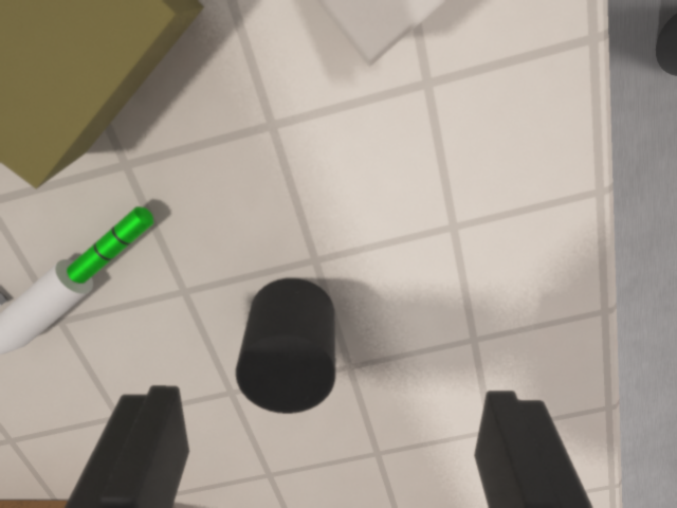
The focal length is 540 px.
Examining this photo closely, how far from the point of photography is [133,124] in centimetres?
13.8

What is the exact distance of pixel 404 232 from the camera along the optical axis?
153 mm

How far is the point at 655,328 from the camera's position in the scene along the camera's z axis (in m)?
0.940

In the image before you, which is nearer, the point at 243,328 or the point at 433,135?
the point at 433,135

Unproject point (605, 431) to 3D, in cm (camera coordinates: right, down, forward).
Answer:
(9.4, 6.3, 19.0)

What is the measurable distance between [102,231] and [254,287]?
46 millimetres

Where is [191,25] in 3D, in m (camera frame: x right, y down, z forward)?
(-0.035, -0.054, 0.127)

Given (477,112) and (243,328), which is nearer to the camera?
(477,112)

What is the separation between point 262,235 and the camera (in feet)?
0.501

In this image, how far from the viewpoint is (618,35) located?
2.358ft

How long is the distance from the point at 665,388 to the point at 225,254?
1.094m

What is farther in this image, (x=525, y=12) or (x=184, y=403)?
(x=184, y=403)

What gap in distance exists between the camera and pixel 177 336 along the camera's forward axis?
0.552ft

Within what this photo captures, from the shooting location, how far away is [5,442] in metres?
0.188

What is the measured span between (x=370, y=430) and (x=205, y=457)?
0.198ft

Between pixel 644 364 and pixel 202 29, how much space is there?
1064mm

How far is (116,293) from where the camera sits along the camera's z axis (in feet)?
0.528
